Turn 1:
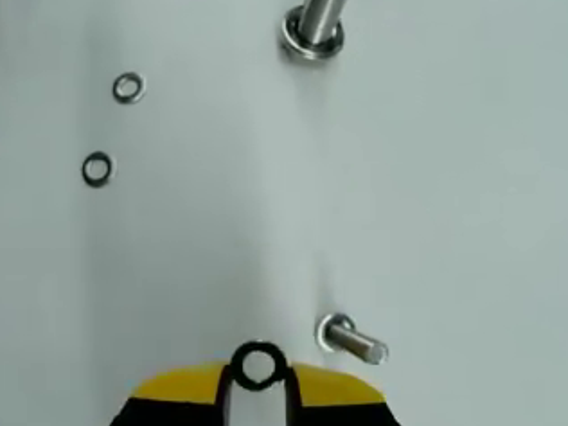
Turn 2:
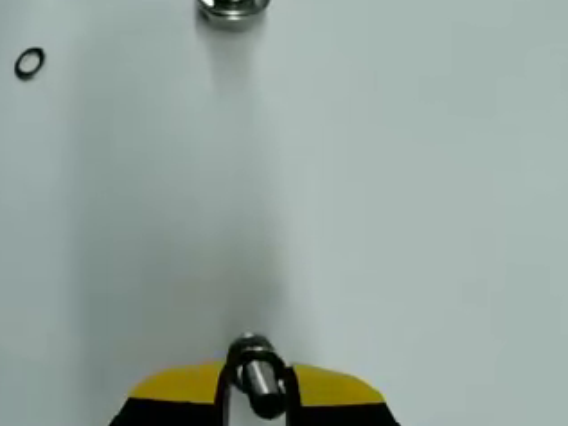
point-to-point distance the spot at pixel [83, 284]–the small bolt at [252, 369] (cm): 8
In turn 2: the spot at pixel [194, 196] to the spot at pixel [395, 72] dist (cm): 12
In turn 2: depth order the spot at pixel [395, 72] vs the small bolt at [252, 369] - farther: spot at pixel [395, 72]
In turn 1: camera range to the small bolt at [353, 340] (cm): 15
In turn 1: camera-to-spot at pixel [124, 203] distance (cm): 18
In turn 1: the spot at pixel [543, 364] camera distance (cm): 20
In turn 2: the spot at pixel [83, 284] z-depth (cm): 14
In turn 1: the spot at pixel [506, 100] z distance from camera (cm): 23
